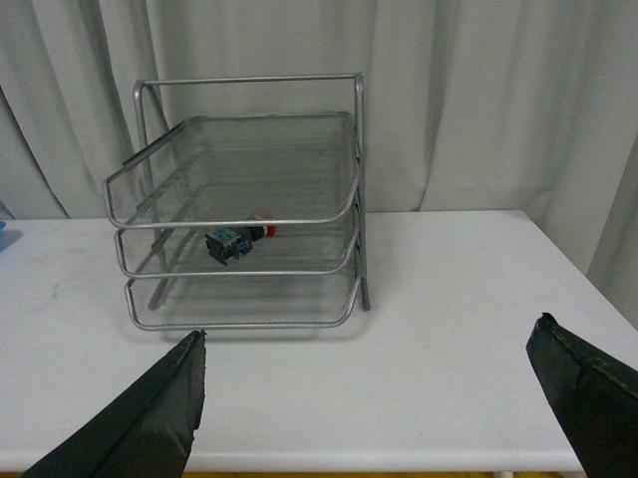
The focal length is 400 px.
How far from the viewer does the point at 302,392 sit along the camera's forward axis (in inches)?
15.81

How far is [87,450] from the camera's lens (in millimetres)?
62

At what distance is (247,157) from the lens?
0.681m

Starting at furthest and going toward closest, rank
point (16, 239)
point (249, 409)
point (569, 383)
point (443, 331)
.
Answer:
point (16, 239) → point (443, 331) → point (249, 409) → point (569, 383)

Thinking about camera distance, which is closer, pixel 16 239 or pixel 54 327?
pixel 54 327

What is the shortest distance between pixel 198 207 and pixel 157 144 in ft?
0.606

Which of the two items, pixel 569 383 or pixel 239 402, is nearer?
pixel 569 383

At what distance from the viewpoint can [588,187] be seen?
63.2 centimetres

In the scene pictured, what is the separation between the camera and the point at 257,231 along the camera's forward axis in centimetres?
49.7

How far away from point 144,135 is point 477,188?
54.3cm

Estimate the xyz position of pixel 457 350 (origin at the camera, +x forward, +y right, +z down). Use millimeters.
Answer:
(444, 154, 119)

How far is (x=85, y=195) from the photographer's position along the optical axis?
2.454 ft

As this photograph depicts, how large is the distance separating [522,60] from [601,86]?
129mm

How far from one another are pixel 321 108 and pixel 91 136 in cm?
39.0

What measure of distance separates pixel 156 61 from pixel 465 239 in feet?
1.829

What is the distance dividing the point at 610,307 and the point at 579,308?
0.041 meters

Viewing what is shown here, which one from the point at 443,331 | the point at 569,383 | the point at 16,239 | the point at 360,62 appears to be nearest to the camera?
the point at 569,383

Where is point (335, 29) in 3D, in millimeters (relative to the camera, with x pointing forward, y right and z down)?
(576, 23, -314)

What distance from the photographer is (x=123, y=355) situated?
456 mm

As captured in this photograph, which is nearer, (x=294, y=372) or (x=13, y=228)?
(x=294, y=372)

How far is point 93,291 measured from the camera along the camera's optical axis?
561 millimetres

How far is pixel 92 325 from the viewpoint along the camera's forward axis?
0.501 metres

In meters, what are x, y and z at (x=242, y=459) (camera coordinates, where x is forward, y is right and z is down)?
(0.344, -0.067, 0.189)
